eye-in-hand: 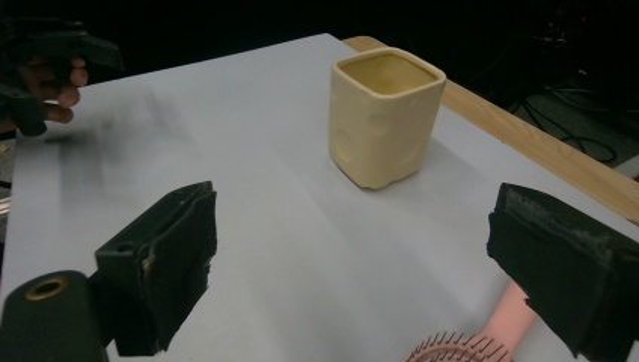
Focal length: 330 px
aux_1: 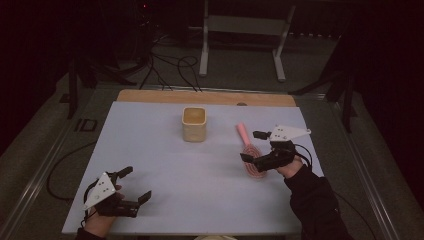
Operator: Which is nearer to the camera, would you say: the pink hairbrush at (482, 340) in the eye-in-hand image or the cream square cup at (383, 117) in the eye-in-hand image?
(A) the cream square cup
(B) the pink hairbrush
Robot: B
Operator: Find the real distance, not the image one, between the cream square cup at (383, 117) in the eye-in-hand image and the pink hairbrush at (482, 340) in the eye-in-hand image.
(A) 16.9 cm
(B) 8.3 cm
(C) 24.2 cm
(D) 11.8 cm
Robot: A
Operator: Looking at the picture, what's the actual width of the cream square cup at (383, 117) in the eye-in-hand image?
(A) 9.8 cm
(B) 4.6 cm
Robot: A
